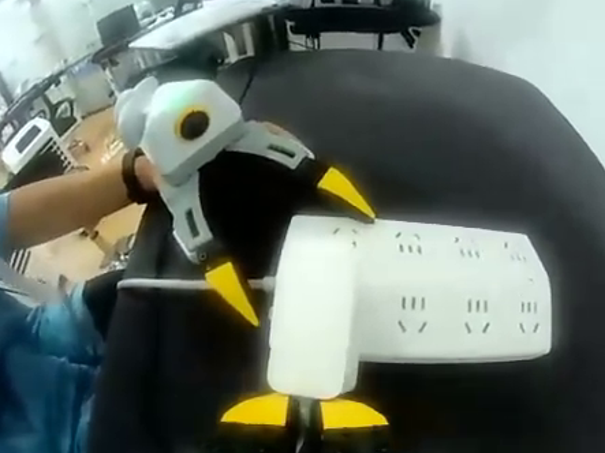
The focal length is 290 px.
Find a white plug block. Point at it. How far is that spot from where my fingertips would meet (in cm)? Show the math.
Where the fingertips would meet: at (329, 380), depth ≈ 12.8 cm
White plug block: at (313, 336), depth ≈ 10.9 cm
Forward = object depth - fingertip depth = 10.9 - 12.8 = -1.9 cm
Right of the fingertips ≈ -0.8 cm
Down from the fingertips ≈ -2.7 cm
Distance = √(forward² + right² + down²) = √((-1.9)² + (-0.8)² + (-2.7)²) = 3.4 cm
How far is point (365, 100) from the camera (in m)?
0.34
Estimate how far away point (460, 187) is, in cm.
25.4
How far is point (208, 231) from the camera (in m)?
0.20
